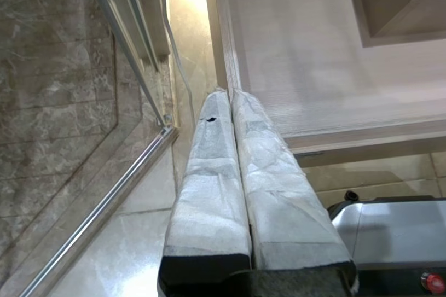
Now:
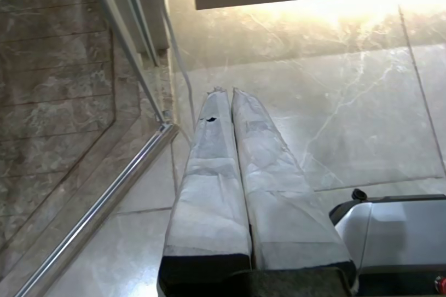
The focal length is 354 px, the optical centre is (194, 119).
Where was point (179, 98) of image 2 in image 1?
[180, 102]
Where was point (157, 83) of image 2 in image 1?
[158, 88]
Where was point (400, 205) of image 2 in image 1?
[387, 206]
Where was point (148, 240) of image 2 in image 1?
[149, 239]
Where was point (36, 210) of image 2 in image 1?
[41, 211]
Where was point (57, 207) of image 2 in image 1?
[62, 207]
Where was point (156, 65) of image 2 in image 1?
[158, 71]
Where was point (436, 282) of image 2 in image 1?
[423, 278]
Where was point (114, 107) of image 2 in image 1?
[116, 111]
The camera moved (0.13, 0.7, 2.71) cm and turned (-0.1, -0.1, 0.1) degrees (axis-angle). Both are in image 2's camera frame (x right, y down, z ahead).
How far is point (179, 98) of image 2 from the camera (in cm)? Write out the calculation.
Match in image 1: (180, 102)
Lens distortion: small
With the camera's turn undone = (180, 102) rotated by (0.1, 0.1, -0.1) degrees = (181, 101)
Disparity in y = 101 - 98 = 3 px, too small to triangulate
Estimated depth ~ 76.8 cm
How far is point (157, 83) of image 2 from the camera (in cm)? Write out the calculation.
Match in image 1: (158, 88)
Lens distortion: small
With the camera's turn undone = (158, 88) rotated by (0.1, 0.1, -0.1) degrees = (159, 87)
Disparity in y = 87 - 83 = 4 px, too small to triangulate
Estimated depth ~ 75.0 cm
